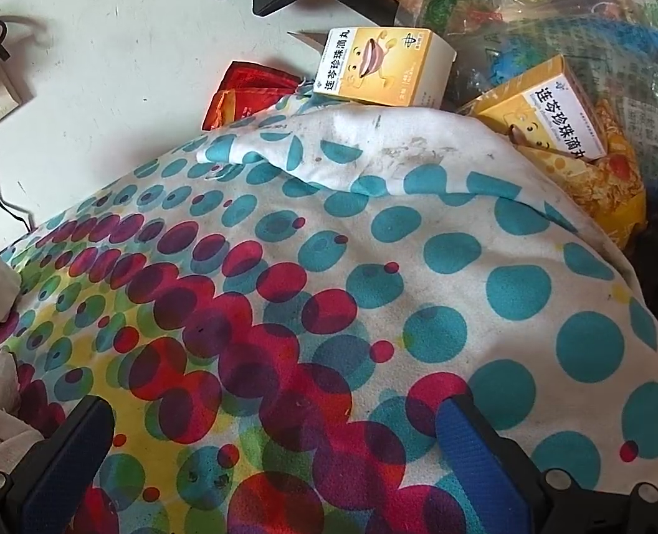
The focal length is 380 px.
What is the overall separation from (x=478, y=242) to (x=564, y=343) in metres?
0.06

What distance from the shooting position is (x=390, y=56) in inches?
7.96

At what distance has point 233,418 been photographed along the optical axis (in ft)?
0.44

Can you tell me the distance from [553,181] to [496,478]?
0.479 feet

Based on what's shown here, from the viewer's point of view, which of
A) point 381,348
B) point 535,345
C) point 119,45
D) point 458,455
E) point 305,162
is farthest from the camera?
point 119,45

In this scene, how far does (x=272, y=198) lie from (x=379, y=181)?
0.212ft

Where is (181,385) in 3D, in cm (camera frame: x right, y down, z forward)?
(-6.2, 5.0, 14.9)

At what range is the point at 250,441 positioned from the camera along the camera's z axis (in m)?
0.13

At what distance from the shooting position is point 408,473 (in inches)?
4.23

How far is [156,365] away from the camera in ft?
0.52

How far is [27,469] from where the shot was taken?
5.6 cm

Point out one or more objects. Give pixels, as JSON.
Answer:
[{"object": "clear plastic bag", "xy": [606, 22]}]

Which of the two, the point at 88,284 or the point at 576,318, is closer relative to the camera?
the point at 576,318

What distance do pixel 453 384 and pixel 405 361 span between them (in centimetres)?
2.0

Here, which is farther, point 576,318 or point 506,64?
point 506,64

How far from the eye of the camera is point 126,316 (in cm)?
18.6

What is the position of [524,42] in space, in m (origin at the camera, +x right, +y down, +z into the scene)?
(0.144, -0.159, 0.213)

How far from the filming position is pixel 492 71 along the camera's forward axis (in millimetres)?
220
